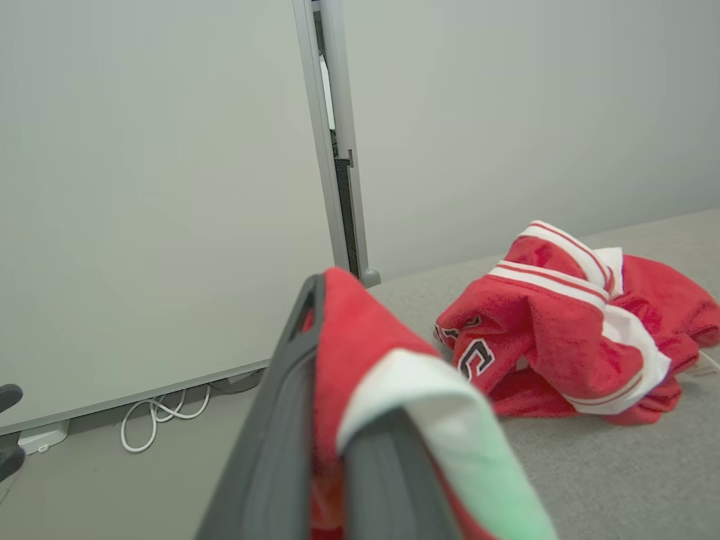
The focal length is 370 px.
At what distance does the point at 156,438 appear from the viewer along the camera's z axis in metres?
0.753

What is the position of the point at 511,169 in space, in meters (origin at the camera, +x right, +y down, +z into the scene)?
(0.327, -0.219, 0.818)

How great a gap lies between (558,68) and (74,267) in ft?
3.340

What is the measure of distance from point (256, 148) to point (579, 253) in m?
0.557

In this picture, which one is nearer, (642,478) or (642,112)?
(642,478)

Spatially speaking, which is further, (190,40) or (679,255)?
(190,40)

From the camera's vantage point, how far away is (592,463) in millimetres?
239

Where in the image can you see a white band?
(415, 378)

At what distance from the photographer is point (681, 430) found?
0.812 feet

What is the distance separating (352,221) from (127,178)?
0.425 metres

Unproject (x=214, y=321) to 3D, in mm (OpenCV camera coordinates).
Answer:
(-309, 109, 756)

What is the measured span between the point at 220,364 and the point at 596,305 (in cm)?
75.1

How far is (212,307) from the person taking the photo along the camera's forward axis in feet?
2.436

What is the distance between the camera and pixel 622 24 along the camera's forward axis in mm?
753

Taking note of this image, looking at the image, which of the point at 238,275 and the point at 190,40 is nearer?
the point at 190,40

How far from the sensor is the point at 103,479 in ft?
2.193

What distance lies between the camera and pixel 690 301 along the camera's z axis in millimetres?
306

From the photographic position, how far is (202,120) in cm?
60.5
